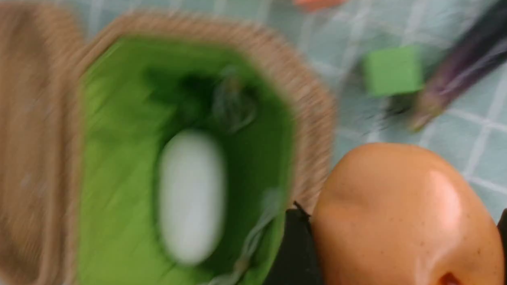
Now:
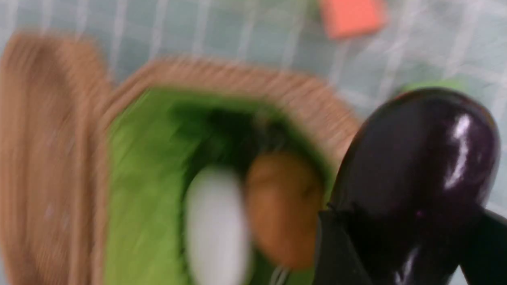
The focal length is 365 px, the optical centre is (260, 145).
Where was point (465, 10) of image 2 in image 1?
out of view
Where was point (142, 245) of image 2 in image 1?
[116, 204]
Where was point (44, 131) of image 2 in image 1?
[22, 100]
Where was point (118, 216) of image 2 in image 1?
[91, 170]
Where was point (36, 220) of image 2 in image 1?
[12, 190]
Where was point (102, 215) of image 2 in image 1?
[76, 166]
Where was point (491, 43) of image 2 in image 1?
[443, 13]
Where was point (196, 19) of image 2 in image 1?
out of view
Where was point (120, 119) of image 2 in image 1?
[95, 70]
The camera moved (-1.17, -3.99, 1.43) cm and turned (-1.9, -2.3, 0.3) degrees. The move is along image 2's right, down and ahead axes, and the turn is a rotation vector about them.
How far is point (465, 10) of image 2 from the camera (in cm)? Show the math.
In image 1: out of view, so can't triangulate
Depth by eye ~ 26.1 cm
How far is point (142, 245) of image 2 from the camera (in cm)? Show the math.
In image 1: (116, 204)
Lens distortion: small
Corrected for the turn = (116, 204) rotated by (1.9, 2.3, -0.3) degrees = (134, 192)
Disparity in y = 192 - 245 = -53 px
Pixels from centre = 192 - 145 = 47 px
Depth = (focal length * move down - pixels from centre * move ahead) / disparity = (365 * (-3.99) - 47 * 1.43) / (-53) = (-1456.35 - 67.21) / (-53) = -1523.56 / (-53) = 28.7 cm
